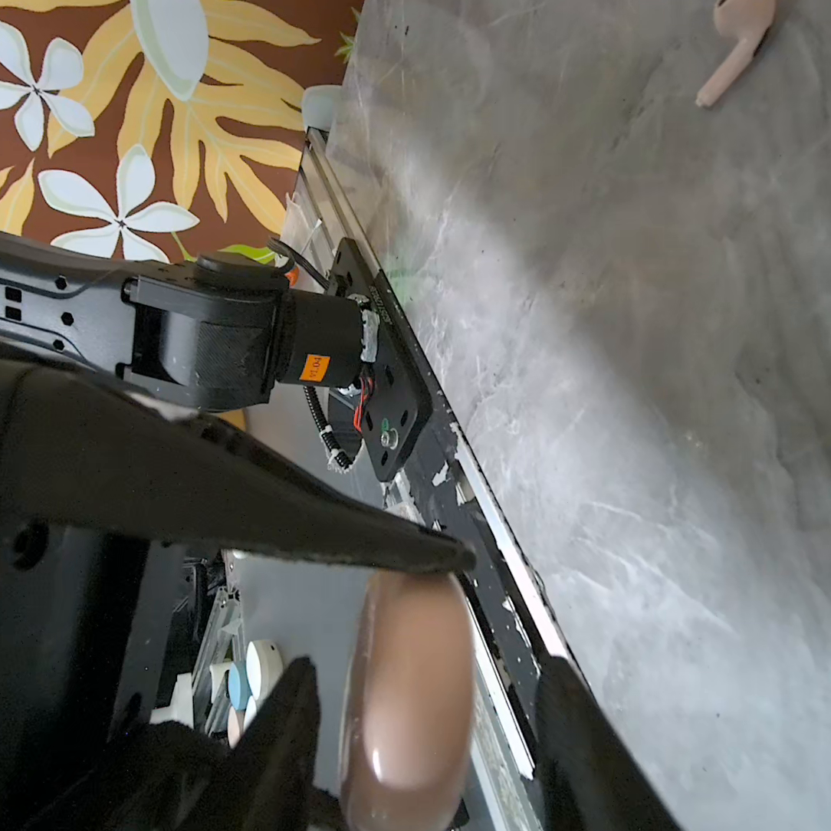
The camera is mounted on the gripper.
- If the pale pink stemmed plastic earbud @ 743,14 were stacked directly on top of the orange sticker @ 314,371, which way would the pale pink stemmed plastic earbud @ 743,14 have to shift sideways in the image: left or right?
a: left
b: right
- a
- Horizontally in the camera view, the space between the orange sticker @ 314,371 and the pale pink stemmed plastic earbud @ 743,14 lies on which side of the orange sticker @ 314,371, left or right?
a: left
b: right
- b
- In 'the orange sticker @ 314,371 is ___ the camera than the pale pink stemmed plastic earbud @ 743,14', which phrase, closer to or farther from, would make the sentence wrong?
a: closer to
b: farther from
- a
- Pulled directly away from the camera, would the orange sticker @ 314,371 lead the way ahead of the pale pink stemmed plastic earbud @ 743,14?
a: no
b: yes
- b
